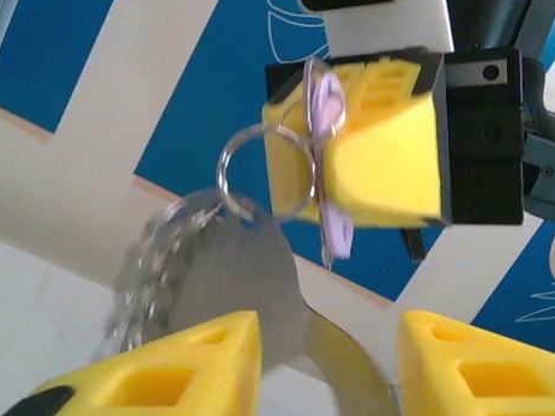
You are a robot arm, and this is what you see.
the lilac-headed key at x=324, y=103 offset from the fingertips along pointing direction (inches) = 1.7
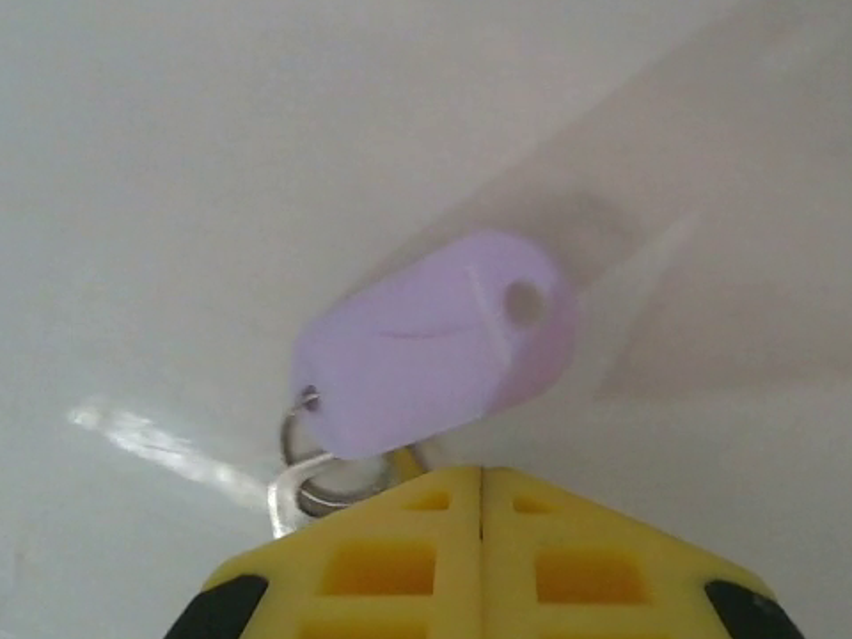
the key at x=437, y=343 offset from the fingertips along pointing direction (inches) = 0.7
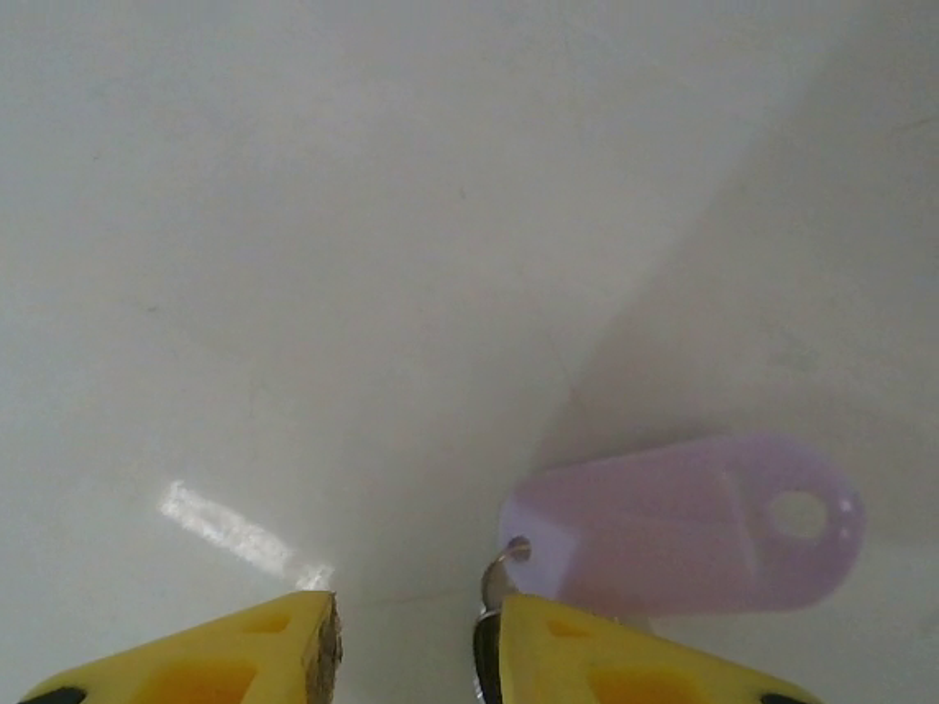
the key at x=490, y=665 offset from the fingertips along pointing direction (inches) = 0.2
